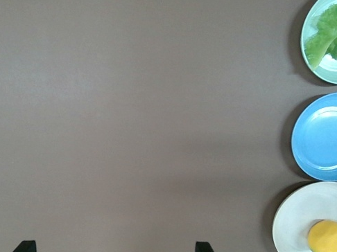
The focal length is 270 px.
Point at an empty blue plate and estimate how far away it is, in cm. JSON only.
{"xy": [327, 135], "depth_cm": 59.9}
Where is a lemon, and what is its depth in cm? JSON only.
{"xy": [327, 236], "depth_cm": 59.7}
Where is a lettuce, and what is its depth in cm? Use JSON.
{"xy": [330, 35], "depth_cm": 55.3}
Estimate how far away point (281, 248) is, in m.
0.629
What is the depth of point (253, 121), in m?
0.605
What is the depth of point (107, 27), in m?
0.574
